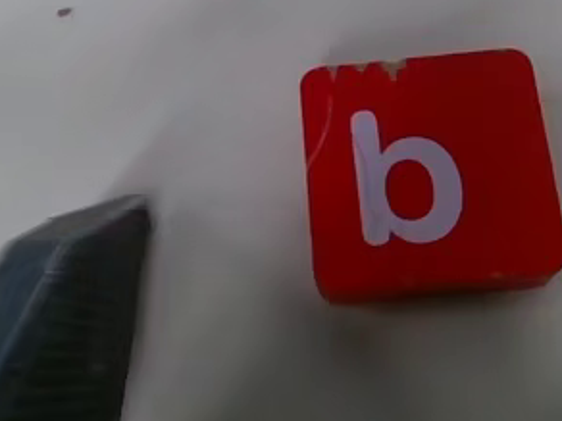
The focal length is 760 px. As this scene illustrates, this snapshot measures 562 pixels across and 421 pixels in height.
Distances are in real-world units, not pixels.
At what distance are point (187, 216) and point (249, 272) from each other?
12 millimetres

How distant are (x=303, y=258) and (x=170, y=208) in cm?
2.0

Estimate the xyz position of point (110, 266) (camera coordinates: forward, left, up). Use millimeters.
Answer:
(86, 19, -6)

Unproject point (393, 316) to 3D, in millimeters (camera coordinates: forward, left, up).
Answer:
(97, -14, -13)

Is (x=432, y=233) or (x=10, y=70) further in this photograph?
(x=10, y=70)

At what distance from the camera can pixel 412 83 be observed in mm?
97

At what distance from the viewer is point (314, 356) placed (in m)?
0.10

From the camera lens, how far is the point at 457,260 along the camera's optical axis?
0.291 feet

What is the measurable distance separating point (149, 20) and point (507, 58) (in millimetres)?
54

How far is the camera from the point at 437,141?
0.307ft

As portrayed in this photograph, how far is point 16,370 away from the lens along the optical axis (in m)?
0.06

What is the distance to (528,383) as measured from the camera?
0.306 ft

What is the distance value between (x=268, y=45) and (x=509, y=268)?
4.9cm

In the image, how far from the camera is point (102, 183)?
4.25 inches

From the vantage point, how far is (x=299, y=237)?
0.334 ft

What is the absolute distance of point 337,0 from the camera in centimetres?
11.5

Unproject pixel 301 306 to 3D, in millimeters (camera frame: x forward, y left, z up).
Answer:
(99, -3, -12)
